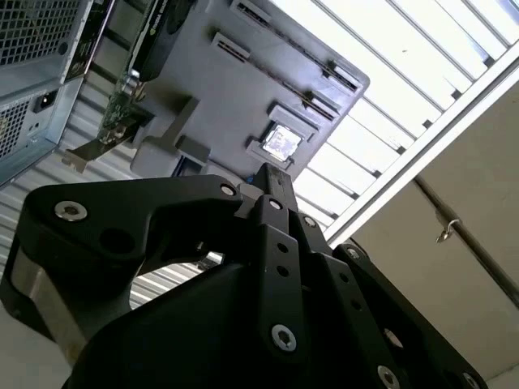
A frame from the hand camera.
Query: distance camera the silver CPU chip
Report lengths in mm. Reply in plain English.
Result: Maybe 356 mm.
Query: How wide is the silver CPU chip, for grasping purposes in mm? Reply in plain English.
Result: Something like 36 mm.
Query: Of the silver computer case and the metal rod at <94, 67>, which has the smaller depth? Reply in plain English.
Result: Going with the silver computer case.
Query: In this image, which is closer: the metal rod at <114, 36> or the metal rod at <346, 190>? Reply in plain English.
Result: The metal rod at <114, 36>, by the look of it.
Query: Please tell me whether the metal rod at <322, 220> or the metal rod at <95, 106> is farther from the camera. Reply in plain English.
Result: The metal rod at <322, 220>, by depth.
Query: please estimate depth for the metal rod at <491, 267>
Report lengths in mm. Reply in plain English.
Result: Roughly 444 mm from the viewpoint.
